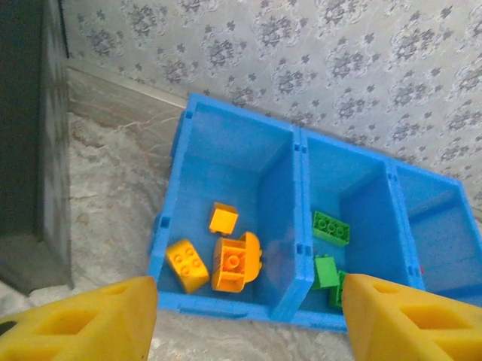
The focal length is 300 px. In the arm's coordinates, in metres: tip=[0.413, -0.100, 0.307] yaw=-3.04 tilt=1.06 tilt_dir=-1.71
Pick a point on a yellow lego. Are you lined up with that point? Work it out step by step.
Yellow lego: pixel (190, 268)
Going straight down, the gripper lands at: (147, 344)
Error right in the picture ≈ 0.033 m
Error up in the picture ≈ 0.079 m
Picture right, in the arm's axes = (cos(yaw), sin(yaw)) = (cos(-3.04), sin(-3.04)) = (-0.995, -0.101)
Picture up, in the arm's axes = (-sin(yaw), cos(yaw)) = (0.101, -0.995)
Move = error right × picture right + error up × picture up = 0.033 × (-0.995, -0.101) + 0.079 × (0.101, -0.995) = (-0.025, -0.082) m
Target = tip + move = (0.413, -0.100) + (-0.025, -0.082) = (0.388, -0.182) m
Length of the move = √((-0.025)² + (-0.082)²) = 0.086 m
Lined up (within 0.02 m)? 0.086 ≥ 0.02, so no
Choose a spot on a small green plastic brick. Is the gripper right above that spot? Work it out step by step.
Small green plastic brick: pixel (328, 229)
Going straight down, the gripper lands at: (147, 344)
Error right in the picture ≈ 0.238 m
Error up in the picture ≈ 0.160 m
Picture right, in the arm's axes = (cos(yaw), sin(yaw)) = (cos(-3.04), sin(-3.04)) = (-0.995, -0.101)
Picture up, in the arm's axes = (-sin(yaw), cos(yaw)) = (0.101, -0.995)
Move = error right × picture right + error up × picture up = 0.238 × (-0.995, -0.101) + 0.160 × (0.101, -0.995) = (-0.221, -0.183) m
Target = tip + move = (0.413, -0.100) + (-0.221, -0.183) = (0.192, -0.283) m
Length of the move = √((-0.221)² + (-0.183)²) = 0.287 m
Lined up (within 0.02 m)? 0.287 ≥ 0.02, so no
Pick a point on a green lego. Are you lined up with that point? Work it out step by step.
Green lego: pixel (335, 291)
Going straight down, the gripper lands at: (147, 344)
Error right in the picture ≈ 0.237 m
Error up in the picture ≈ 0.068 m
Picture right, in the arm's axes = (cos(yaw), sin(yaw)) = (cos(-3.04), sin(-3.04)) = (-0.995, -0.101)
Picture up, in the arm's axes = (-sin(yaw), cos(yaw)) = (0.101, -0.995)
Move = error right × picture right + error up × picture up = 0.237 × (-0.995, -0.101) + 0.068 × (0.101, -0.995) = (-0.229, -0.092) m
Target = tip + move = (0.413, -0.100) + (-0.229, -0.092) = (0.184, -0.192) m
Length of the move = √((-0.229)² + (-0.092)²) = 0.247 m
Lined up (within 0.02 m)? 0.247 ≥ 0.02, so no
